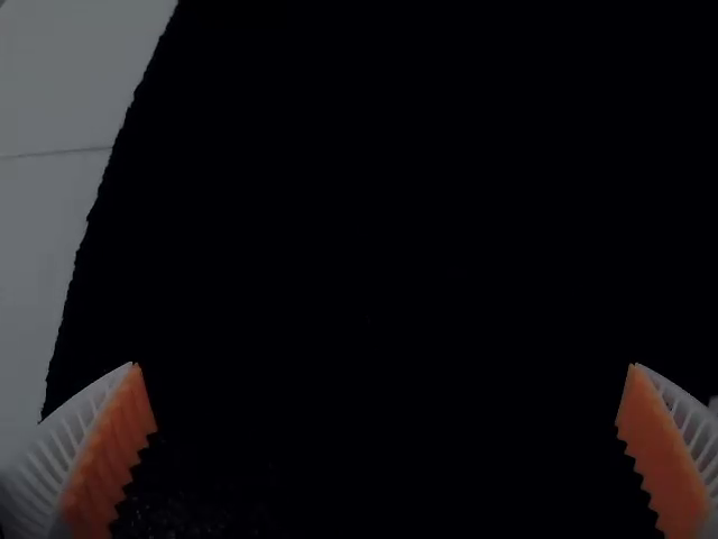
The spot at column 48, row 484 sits 8 centimeters from the camera.
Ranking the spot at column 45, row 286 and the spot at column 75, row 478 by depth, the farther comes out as the spot at column 45, row 286.
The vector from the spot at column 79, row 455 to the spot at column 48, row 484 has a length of 1 centimeter.
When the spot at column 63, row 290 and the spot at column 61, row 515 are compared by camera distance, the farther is the spot at column 63, row 290.
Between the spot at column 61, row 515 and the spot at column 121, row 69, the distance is 28 centimeters.
